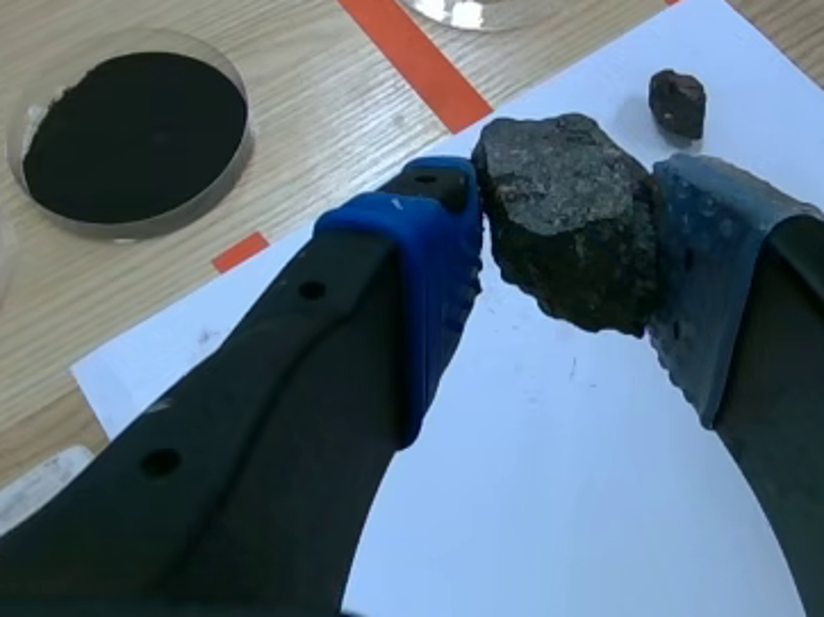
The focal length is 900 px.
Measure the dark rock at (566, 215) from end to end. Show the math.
Physical span ≈ 3.6 cm
Edge pixels: (566, 117), (566, 319)
Apparent span = 319 - 117 = 202 px
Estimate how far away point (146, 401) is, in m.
0.291
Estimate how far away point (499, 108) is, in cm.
35.6
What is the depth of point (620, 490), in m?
0.284
